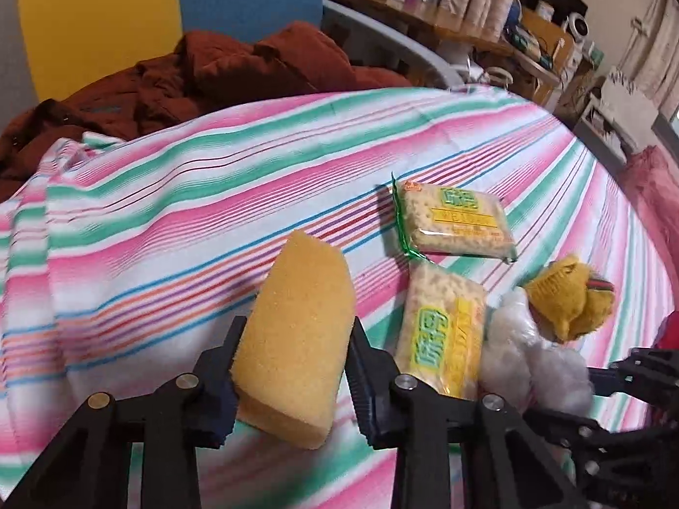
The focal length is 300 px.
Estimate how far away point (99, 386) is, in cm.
11.6
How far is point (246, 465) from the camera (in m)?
0.11
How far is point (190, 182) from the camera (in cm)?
19.5
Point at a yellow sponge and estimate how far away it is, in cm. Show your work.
Location: (297, 338)
Edge pixels: (245, 323), (347, 352)
Span in pixels = sqrt((347 - 245)^2 + (352 - 323)^2) = 106 px
Real span: about 3.5 cm
Depth = focal length * real span / span in pixels = 300 * 3.5 / 106 = 9.9 cm
